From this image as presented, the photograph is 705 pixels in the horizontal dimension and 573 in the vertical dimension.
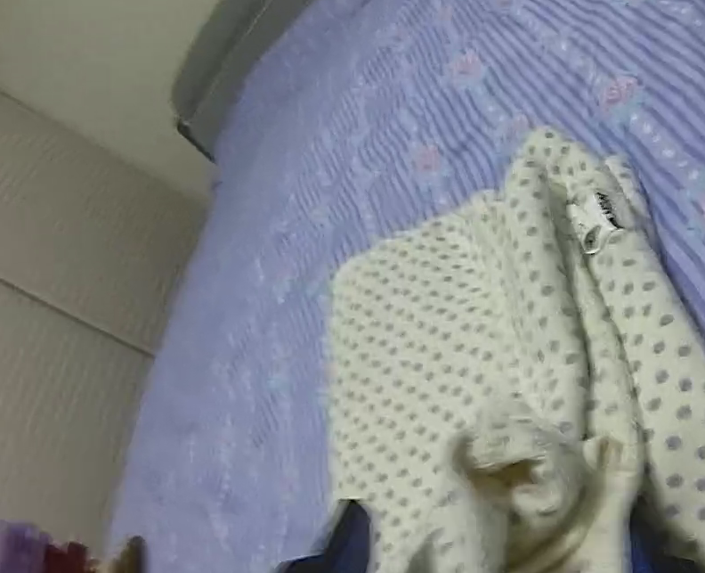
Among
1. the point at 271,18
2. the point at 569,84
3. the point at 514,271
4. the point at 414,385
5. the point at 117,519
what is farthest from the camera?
the point at 271,18

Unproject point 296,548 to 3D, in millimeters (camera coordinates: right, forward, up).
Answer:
(-33, 255, -129)

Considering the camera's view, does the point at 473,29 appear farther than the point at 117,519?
No

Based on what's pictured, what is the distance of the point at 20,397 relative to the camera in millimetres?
1479

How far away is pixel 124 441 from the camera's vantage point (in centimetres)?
162.2

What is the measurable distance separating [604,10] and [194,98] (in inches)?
76.84

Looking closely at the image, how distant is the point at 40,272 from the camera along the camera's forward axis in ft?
5.828

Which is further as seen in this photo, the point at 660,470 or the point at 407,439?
the point at 407,439

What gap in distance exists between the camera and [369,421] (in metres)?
0.212

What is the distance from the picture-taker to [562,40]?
0.824 feet

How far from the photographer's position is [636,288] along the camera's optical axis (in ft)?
0.455

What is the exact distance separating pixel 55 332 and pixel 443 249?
181.8 centimetres

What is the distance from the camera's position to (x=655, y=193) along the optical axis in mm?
159

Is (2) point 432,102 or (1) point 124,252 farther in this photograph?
(1) point 124,252

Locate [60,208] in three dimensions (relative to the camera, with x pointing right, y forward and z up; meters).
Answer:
(-1.195, 1.984, 0.343)

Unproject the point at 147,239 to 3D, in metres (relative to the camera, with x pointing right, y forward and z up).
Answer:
(-0.865, 2.187, 0.213)

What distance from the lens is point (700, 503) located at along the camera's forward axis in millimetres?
98

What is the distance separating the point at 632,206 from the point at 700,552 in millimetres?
111

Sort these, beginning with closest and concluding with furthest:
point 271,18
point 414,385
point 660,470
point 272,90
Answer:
point 660,470 < point 414,385 < point 272,90 < point 271,18

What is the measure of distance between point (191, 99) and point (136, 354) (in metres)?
0.938

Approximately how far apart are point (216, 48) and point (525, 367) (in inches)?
77.61

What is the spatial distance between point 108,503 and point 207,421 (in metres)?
1.285

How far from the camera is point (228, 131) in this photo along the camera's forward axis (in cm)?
171.4
